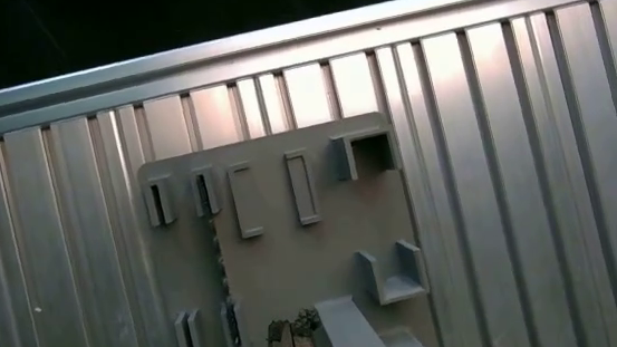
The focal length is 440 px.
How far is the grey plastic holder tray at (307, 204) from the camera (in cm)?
35.0
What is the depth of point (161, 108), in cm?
36.7
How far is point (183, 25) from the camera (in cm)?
118.8
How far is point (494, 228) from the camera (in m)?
0.368
